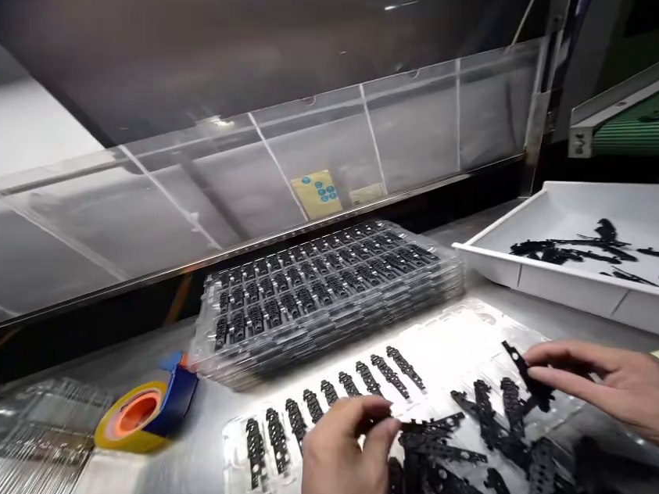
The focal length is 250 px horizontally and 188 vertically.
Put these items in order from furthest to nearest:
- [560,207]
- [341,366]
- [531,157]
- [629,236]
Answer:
[531,157], [560,207], [629,236], [341,366]

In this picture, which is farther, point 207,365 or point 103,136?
point 103,136

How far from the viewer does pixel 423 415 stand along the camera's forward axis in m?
0.304

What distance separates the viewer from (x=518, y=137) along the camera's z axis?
25.24 inches

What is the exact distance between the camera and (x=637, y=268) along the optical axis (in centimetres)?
40.0

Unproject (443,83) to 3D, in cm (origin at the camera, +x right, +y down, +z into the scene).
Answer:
(24.0, -45.4, 51.5)

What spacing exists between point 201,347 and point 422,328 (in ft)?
1.202

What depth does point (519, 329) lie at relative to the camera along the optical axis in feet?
1.213

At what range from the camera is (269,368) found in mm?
421

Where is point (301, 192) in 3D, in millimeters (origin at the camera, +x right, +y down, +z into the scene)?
(-61, -162, 557)

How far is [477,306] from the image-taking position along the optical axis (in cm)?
42.5

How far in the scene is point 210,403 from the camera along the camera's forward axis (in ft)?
1.382

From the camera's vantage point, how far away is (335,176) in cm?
54.9

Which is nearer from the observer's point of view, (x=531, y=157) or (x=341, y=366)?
(x=341, y=366)

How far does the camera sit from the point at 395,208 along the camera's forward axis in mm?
1582

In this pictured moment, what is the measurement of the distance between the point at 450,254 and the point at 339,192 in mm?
307

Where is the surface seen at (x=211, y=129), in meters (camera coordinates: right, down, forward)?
(-0.201, -0.269, 0.442)

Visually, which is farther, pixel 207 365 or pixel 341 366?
pixel 341 366

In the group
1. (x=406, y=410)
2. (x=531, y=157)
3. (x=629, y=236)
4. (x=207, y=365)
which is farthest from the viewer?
(x=531, y=157)

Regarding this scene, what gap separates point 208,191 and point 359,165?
1.057 feet

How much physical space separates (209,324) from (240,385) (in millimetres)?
147

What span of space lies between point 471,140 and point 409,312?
564 mm

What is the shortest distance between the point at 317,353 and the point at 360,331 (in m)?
0.097
